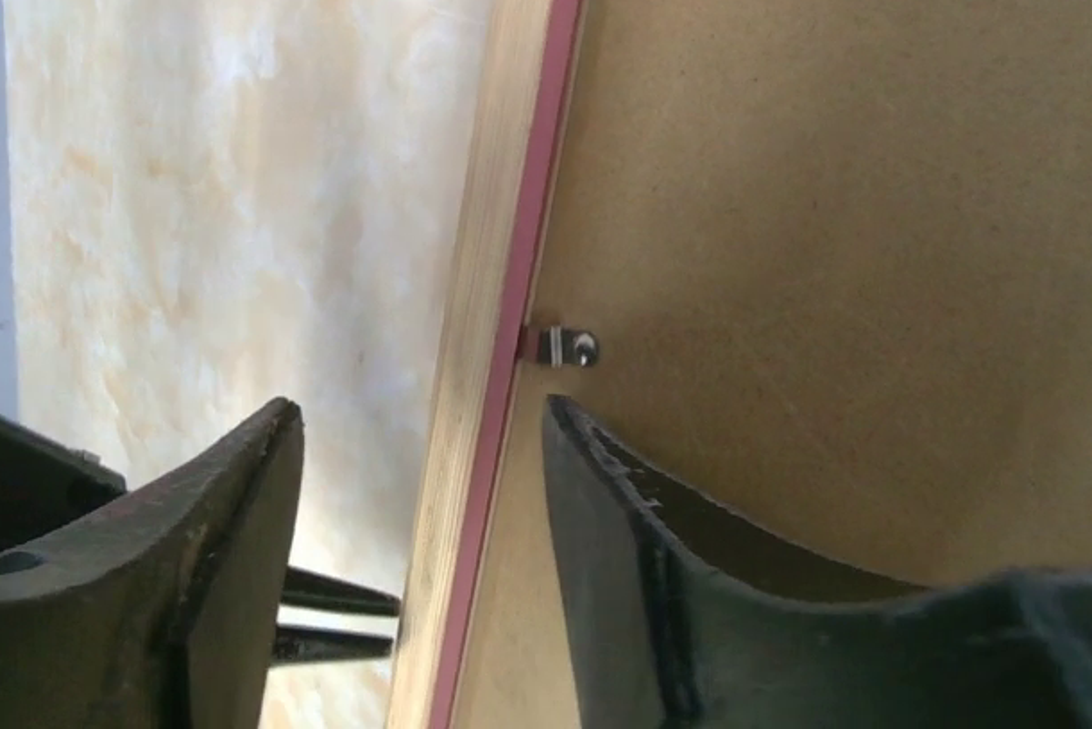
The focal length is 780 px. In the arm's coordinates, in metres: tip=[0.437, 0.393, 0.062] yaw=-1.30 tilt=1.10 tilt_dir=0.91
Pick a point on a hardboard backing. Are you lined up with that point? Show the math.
Hardboard backing: at (870, 244)
Where the gripper would land, going straight down: (500, 397)
Gap right in the image ~ 0.069 m
Gap up in the image ~ 0.033 m
Image right, in the arm's axes = (cos(yaw), sin(yaw)) = (cos(-1.30), sin(-1.30)) = (0.267, -0.964)
Image up, in the arm's axes = (-sin(yaw), cos(yaw)) = (0.964, 0.267)
Move = gap right * image right + gap up * image up = 0.069 * (0.267, -0.964) + 0.033 * (0.964, 0.267) = (0.050, -0.058) m
Target = tip + move = (0.437, 0.393) + (0.050, -0.058) = (0.487, 0.335) m
Length of the move = sqrt(0.050**2 + (-0.058)**2) = 0.077 m
Lined up (within 0.02 m)? 0.077 >= 0.02, so no
